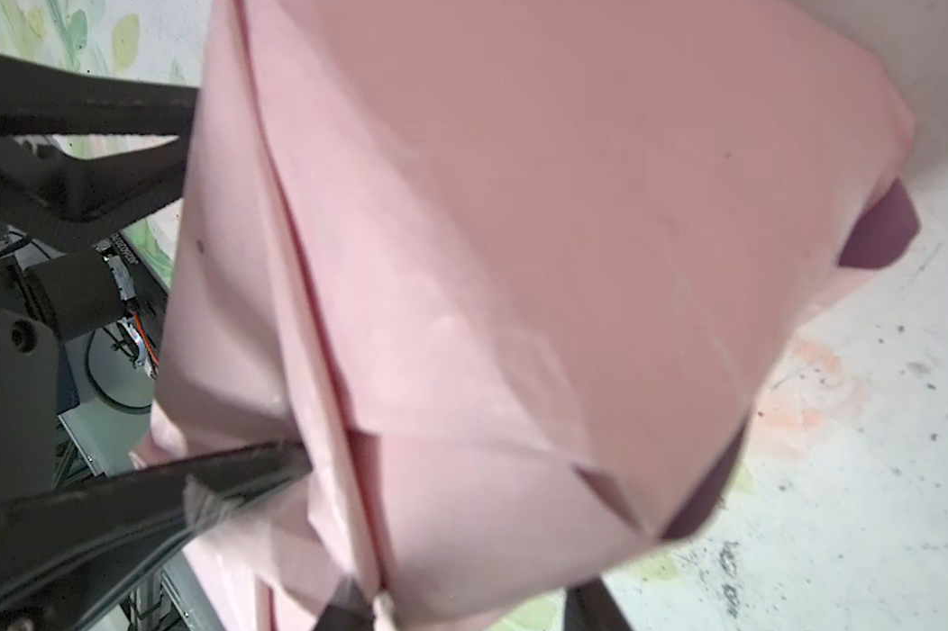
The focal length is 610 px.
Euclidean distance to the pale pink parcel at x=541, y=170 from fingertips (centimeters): 7
